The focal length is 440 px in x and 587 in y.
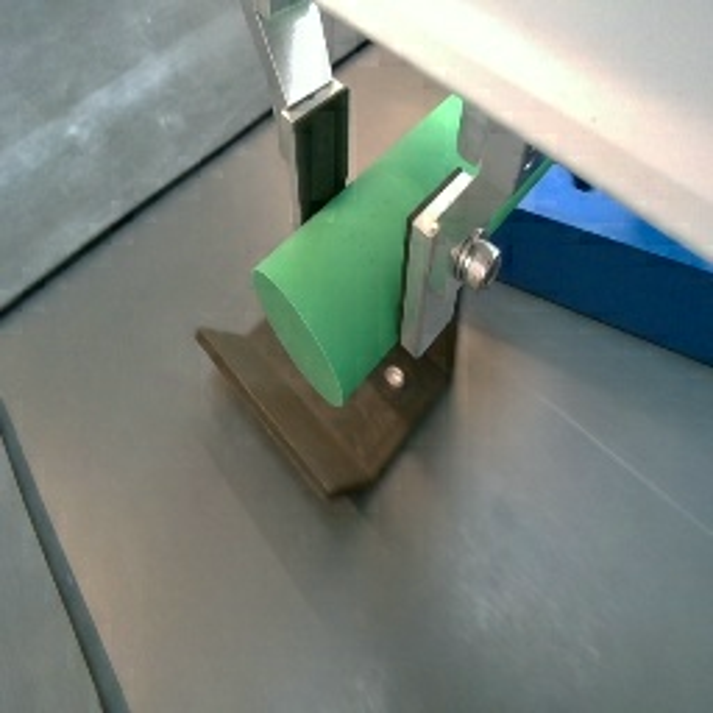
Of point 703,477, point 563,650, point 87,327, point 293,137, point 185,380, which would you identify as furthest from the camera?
point 87,327

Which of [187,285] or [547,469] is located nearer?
[547,469]

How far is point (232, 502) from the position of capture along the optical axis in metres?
0.252

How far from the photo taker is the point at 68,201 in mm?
363

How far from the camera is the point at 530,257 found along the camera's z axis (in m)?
0.281

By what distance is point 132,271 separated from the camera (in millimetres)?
355

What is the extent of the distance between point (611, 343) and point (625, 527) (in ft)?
0.300

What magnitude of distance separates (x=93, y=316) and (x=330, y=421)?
0.210 metres

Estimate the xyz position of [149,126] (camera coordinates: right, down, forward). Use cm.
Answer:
(-18.0, -15.5, 38.9)

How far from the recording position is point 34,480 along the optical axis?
0.274 m

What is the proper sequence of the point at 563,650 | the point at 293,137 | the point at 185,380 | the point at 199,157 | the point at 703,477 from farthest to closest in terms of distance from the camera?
the point at 199,157 > the point at 185,380 > the point at 703,477 > the point at 563,650 > the point at 293,137

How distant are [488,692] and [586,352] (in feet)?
0.535

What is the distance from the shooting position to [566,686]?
192 millimetres

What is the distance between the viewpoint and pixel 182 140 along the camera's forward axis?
1.311ft

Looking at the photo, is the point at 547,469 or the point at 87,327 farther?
the point at 87,327

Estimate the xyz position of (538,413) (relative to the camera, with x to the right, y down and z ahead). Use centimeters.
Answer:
(11.2, 2.5, 25.5)

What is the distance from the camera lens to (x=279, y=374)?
0.921ft

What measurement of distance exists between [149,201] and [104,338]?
0.117 metres

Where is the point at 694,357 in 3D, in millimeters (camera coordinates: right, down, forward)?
(208, 1, 258)

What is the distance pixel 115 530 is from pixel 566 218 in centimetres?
29.9

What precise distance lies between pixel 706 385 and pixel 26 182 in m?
0.497

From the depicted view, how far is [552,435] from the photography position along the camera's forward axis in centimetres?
24.8

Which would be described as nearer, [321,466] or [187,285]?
[321,466]
